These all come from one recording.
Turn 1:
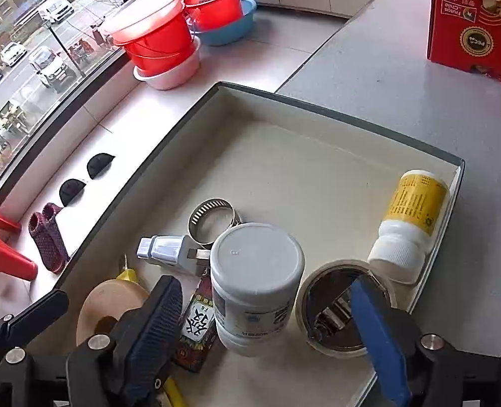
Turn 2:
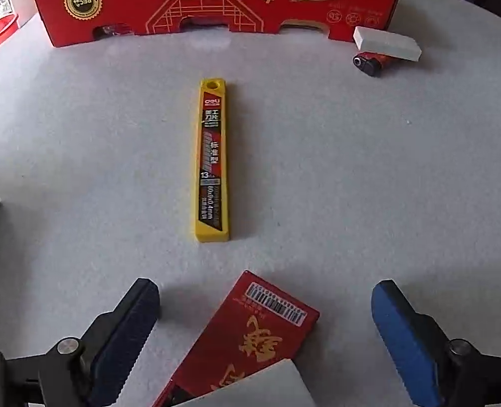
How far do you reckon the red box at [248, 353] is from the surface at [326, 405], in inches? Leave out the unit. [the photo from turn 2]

1.5

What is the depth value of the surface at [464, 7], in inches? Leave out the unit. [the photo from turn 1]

7.1

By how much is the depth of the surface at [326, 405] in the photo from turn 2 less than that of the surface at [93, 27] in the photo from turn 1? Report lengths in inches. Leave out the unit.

40.9

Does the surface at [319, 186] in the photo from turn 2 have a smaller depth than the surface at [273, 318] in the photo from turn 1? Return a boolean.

false

